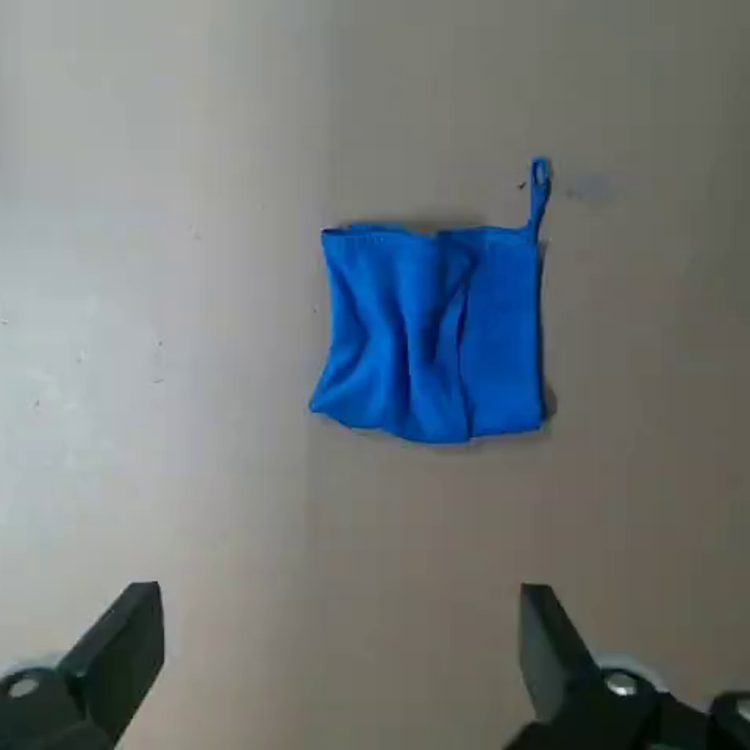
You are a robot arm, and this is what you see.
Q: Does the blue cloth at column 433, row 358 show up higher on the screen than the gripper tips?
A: Yes.
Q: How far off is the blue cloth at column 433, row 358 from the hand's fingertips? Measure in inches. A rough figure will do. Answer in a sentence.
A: The distance from the fingertips to the blue cloth at column 433, row 358 is 11 inches.
